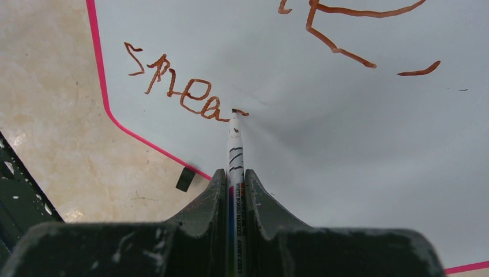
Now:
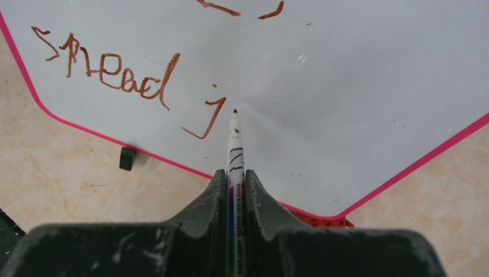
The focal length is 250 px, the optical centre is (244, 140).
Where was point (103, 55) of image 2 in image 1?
[192, 80]
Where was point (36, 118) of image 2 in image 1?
[99, 123]
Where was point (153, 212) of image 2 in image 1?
hidden
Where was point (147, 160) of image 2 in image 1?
[201, 181]
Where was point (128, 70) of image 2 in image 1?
[215, 99]
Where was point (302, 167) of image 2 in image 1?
[382, 224]
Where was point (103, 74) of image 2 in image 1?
[185, 97]
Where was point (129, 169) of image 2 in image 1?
[185, 190]
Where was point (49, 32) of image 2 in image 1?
[141, 50]
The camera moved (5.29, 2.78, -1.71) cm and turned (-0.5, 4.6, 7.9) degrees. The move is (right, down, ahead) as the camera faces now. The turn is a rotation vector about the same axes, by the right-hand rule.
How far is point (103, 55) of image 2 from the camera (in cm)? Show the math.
In image 1: (192, 80)
Lens distortion: small
Corrected for the turn = (192, 80) rotated by (0.5, -4.6, -7.9) degrees = (162, 86)
Shift in x = 162 - 103 = 59 px
Pixels from centre = 162 - 244 = -82 px
Depth = (focal length * move right - pixels from centre * move ahead) / shift = (250 * 5.29 - (-82) * (-1.71)) / 59 = (1322.5 - 140.22) / 59 = 1182.28 / 59 = 20.0 cm
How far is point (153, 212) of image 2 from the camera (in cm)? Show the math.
In image 1: hidden, so can't triangulate
Depth ~ 30.6 cm
